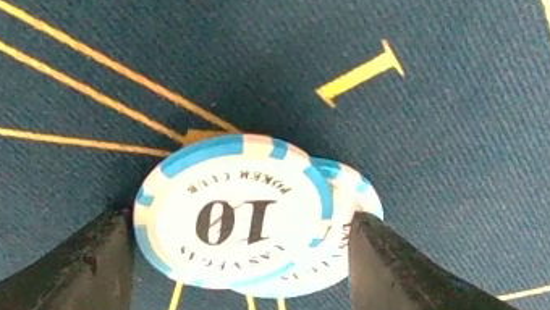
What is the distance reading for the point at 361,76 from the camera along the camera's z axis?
0.131 m

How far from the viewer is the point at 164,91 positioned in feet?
0.416

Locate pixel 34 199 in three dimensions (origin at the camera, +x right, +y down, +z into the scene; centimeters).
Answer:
(-4.8, 0.9, 13.9)

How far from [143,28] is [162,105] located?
16mm

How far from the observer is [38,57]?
11.9 cm

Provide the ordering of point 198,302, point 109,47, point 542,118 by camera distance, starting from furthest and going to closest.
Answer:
1. point 198,302
2. point 542,118
3. point 109,47

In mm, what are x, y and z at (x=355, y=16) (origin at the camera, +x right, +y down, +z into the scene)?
(14, -24, 123)

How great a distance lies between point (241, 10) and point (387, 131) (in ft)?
0.132

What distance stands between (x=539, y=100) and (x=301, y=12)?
5.3 centimetres

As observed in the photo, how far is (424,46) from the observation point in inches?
5.05

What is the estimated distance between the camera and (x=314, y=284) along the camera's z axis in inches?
6.01

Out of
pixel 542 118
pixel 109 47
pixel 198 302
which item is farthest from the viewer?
pixel 198 302

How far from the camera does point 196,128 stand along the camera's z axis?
0.437 feet

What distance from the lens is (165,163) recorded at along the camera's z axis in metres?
0.130

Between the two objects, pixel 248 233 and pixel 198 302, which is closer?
pixel 248 233

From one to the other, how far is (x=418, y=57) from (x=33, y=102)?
7.1 cm

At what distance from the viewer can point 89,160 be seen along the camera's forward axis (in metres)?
0.135

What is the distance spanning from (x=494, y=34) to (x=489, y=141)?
2.5 cm

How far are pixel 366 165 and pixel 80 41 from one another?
0.204ft

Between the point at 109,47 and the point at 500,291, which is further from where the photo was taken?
the point at 500,291

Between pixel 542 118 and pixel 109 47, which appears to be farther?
pixel 542 118

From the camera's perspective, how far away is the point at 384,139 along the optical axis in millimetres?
141

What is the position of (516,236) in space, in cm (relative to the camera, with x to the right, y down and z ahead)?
(5.6, 1.9, 16.4)
